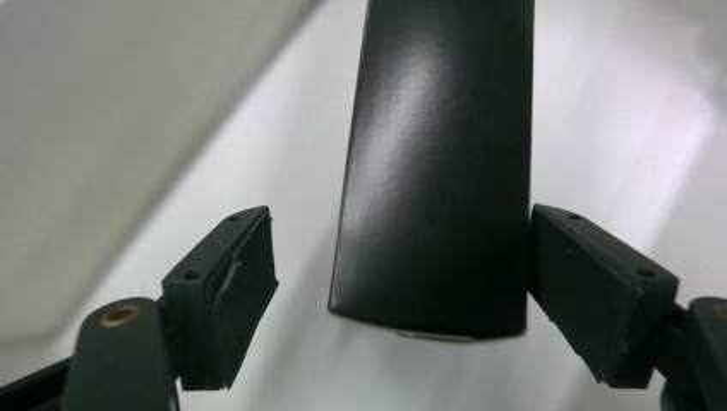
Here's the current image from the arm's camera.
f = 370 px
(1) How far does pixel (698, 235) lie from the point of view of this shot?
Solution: Pixel (698, 235) sits about 6 inches away.
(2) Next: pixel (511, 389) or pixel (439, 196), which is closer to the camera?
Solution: Pretty sure it's pixel (439, 196).
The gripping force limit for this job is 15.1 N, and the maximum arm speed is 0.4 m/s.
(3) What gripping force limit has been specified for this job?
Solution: The specified gripping force limit is 15.1 N.
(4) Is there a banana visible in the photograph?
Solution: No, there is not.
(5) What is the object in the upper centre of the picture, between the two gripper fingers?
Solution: It is a plain, glossy black rectangular object that resembles a box.
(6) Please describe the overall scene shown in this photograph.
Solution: A glossy black rectangular object lies on a smooth white surface between the two dark fingers of a gripper. The finger on the right appears to be against or very near the object, while a gap separates it from the finger on the left. A pale, slanted edge or wall is visible on the left side.
